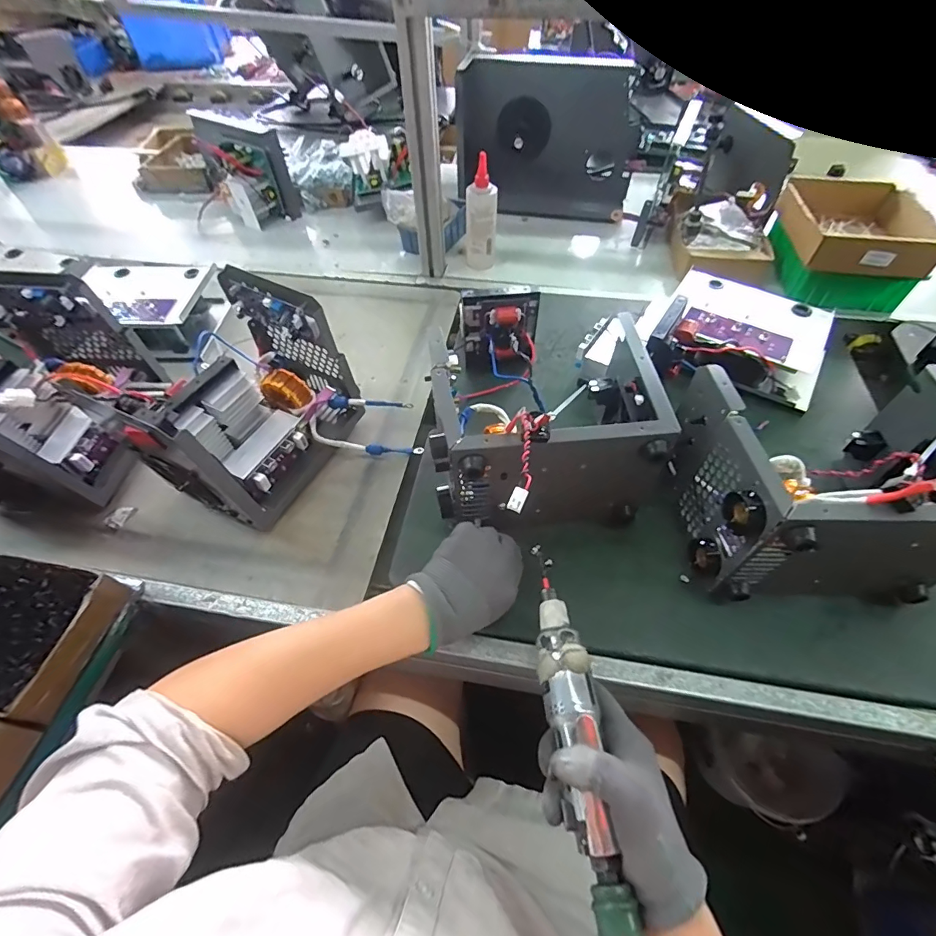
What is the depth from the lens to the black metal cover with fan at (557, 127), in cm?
89.5
